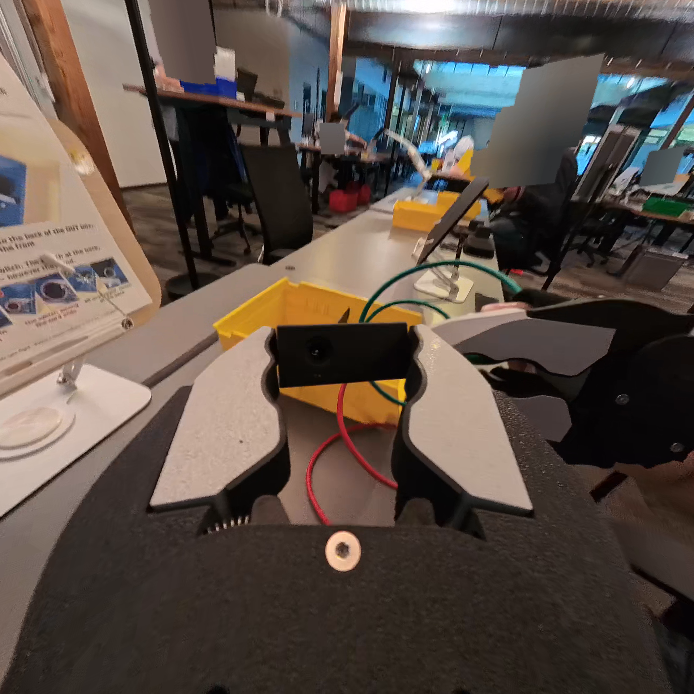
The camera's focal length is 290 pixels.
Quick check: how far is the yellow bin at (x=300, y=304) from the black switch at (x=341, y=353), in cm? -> 49.2
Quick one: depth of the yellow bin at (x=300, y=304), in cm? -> 59.6
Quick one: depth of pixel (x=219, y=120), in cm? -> 201.5
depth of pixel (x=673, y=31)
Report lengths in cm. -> 381.7
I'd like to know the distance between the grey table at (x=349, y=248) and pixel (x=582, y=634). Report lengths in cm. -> 125.3
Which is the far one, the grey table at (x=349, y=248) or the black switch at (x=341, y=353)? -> grey table
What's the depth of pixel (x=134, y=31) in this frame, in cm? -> 131.1
